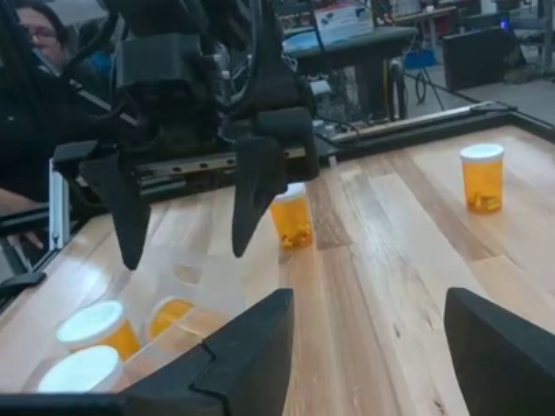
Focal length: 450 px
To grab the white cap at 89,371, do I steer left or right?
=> left
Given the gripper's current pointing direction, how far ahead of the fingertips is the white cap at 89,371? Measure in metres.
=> roughly 0.112 metres
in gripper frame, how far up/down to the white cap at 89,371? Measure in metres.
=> 0.109 metres down
